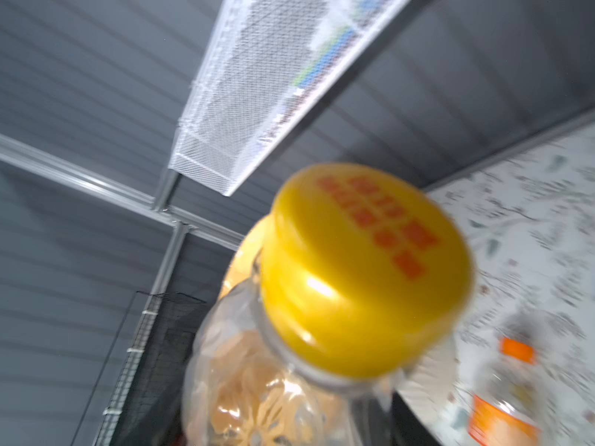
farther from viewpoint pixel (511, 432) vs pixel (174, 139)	pixel (174, 139)
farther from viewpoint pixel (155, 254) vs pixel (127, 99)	pixel (155, 254)
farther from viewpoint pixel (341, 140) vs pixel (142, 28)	pixel (341, 140)
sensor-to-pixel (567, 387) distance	0.301 metres
